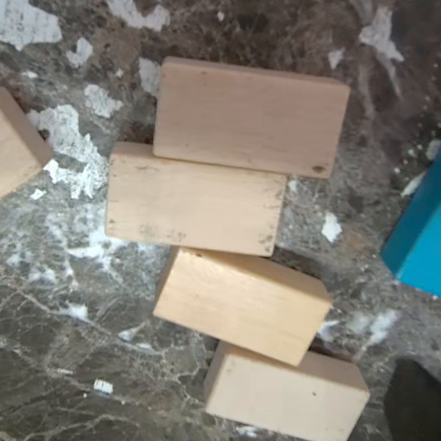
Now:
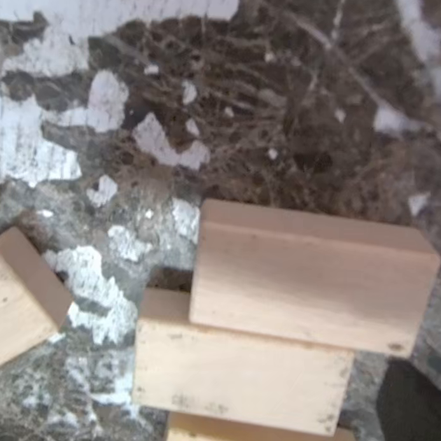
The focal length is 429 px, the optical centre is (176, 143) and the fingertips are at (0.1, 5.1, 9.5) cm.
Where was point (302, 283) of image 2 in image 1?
[244, 113]
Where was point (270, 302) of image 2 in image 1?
[218, 132]
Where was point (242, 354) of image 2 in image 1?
[196, 182]
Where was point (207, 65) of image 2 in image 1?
out of view
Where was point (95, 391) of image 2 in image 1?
[71, 245]
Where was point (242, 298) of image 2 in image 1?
[196, 129]
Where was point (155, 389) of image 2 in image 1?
[124, 220]
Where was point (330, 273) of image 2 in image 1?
[266, 103]
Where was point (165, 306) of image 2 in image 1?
[133, 148]
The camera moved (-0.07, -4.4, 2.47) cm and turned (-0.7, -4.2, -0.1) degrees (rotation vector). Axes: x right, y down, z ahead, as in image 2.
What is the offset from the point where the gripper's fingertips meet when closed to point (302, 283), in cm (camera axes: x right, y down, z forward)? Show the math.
Match in image 1: (244, 113)
Lens distortion: small
Without the rotation = (244, 113) rotated by (0.7, 4.2, 0.1) degrees = (277, 107)
Shift in y = 107 - 283 = -176 px
Pixels from centre = 107 - 143 = -36 px
Depth = (focal length * move down - pixels from centre * move ahead) / shift = (429 * (-4.4) - (-36) * 2.47) / (-176) = (-1887.6 - (-88.92)) / (-176) = -1798.68 / (-176) = 10.2 cm
Right of the camera ~ 3.0 cm
Down from the camera ~ 3.1 cm
From the fingertips = (right, down, depth) - fingertips = (3.0, 3.1, 10.2) - (0.1, 5.1, 9.5) = (2.9, -2.0, 0.7) cm
Would the fingertips close on that exact spot? no
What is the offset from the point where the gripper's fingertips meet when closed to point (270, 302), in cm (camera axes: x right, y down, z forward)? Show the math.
Match in image 1: (218, 132)
Lens distortion: small
Without the rotation = (218, 132) rotated by (0.7, 4.2, 0.1) degrees = (250, 127)
Shift in y = 127 - 302 = -175 px
Pixels from centre = 127 - 143 = -16 px
Depth = (focal length * move down - pixels from centre * move ahead) / shift = (429 * (-4.4) - (-16) * 2.47) / (-175) = (-1887.6 - (-39.52)) / (-175) = -1848.08 / (-175) = 10.6 cm
Right of the camera ~ 2.3 cm
Down from the camera ~ 3.7 cm
From the fingertips = (right, down, depth) - fingertips = (2.3, 3.7, 10.6) - (0.1, 5.1, 9.5) = (2.2, -1.4, 1.1) cm
Would the fingertips close on that exact spot? no
